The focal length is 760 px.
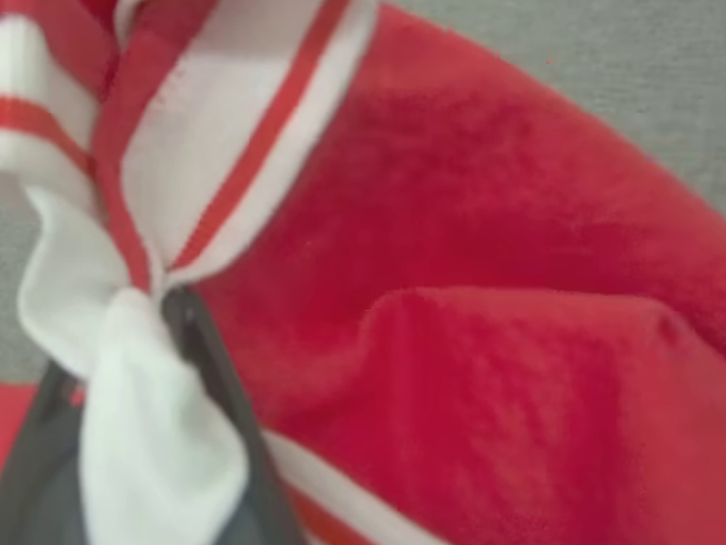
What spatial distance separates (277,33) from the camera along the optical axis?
91mm

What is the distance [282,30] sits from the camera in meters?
0.09

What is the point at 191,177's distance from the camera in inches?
3.64

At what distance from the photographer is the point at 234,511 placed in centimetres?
6.8

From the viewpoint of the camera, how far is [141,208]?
91mm

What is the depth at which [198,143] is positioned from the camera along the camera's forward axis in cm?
9.2

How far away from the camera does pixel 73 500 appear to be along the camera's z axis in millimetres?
67

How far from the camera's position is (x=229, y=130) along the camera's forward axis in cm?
9.3

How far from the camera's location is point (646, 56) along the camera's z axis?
0.23m
